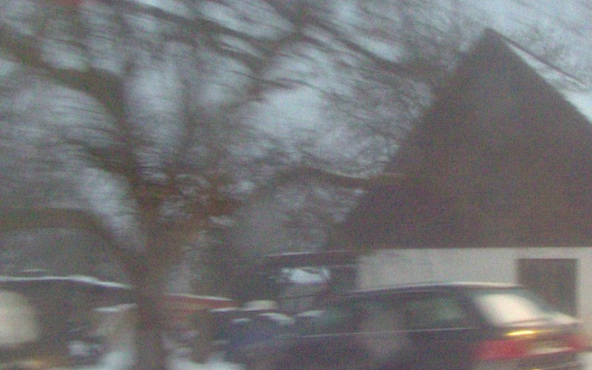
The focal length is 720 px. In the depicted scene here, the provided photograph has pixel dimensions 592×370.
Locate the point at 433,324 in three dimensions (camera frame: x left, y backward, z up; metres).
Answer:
(-1.35, -6.94, -1.32)

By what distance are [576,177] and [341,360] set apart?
1077 cm

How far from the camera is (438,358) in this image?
6.82 meters

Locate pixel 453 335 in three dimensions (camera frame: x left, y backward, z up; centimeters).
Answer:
(-148, -662, -136)

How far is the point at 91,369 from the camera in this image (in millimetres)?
13765

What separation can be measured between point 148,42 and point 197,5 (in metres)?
0.19

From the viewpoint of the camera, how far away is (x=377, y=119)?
9023mm

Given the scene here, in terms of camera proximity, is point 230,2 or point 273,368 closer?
point 230,2

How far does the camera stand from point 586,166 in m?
16.4

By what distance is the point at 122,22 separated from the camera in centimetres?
136

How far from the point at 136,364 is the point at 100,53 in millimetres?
8566

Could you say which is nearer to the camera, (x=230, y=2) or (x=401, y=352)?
(x=230, y=2)

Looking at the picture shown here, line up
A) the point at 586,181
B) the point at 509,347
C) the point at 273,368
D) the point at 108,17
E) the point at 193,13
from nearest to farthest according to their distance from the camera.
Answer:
1. the point at 108,17
2. the point at 193,13
3. the point at 509,347
4. the point at 273,368
5. the point at 586,181

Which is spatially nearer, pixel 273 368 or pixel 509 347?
pixel 509 347

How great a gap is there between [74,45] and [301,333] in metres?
7.65

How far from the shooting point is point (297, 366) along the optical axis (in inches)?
337

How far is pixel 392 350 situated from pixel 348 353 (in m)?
0.53

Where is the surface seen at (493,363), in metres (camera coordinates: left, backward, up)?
(-1.79, -6.36, -1.55)

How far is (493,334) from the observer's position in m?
6.46

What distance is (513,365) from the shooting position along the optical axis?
6.43m

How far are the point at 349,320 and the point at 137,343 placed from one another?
2.97 metres

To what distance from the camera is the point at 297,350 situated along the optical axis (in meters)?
8.54

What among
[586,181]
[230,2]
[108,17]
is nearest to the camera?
[108,17]
